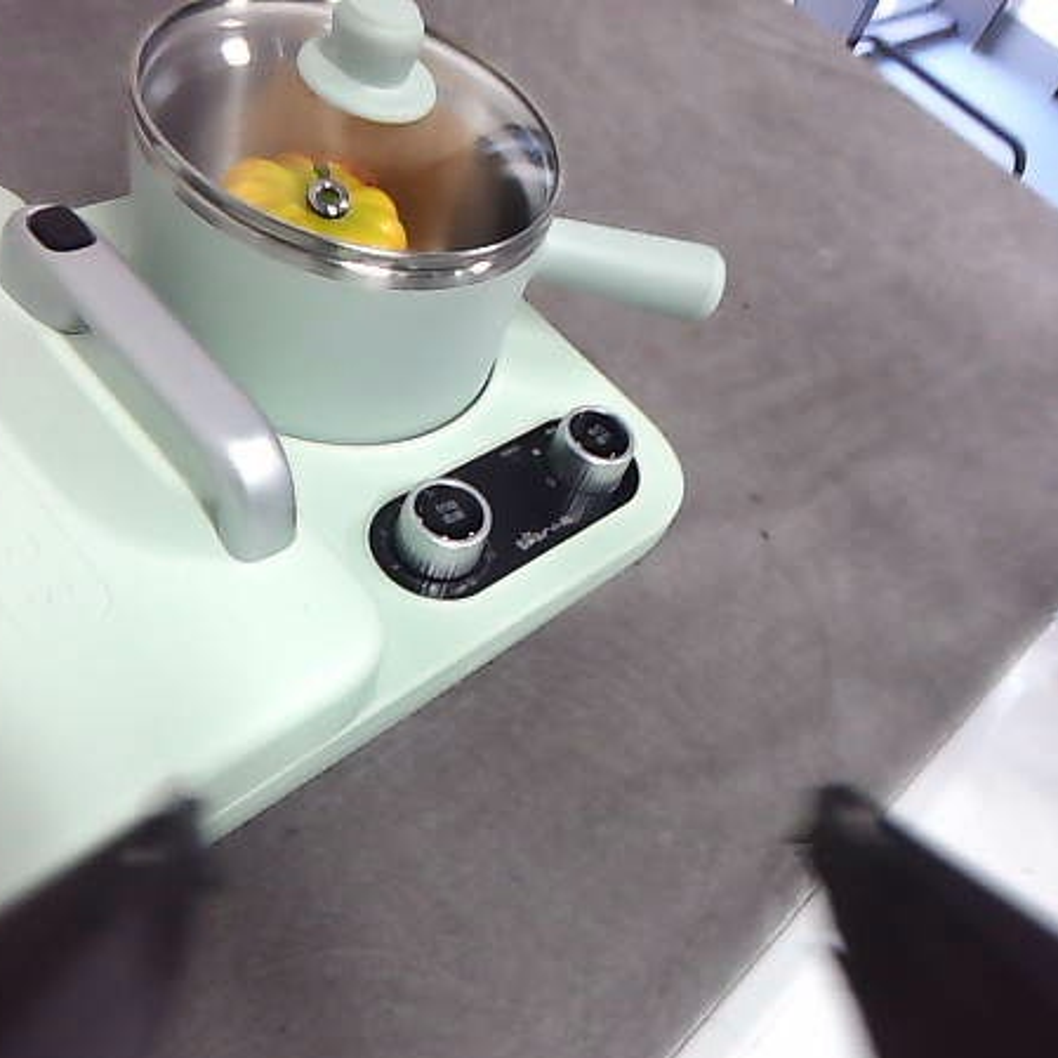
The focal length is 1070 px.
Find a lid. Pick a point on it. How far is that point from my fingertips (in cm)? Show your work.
Where the fingertips would meet: pixel (518, 823), depth: about 12.3 cm
Lid: pixel (347, 189), depth: about 36.4 cm
Forward = object depth - fingertip depth = 36.4 - 12.3 = 24.1 cm
Right of the fingertips: about -5.6 cm
Down from the fingertips: about -15.8 cm
Straight-line distance = sqrt(forward^2 + right^2 + down^2) = sqrt(24.1^2 + (-5.6)^2 + (-15.8)^2) = 29.4 cm
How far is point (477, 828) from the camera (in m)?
0.400
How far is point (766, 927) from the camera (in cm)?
41.2
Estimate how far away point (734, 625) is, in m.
0.498
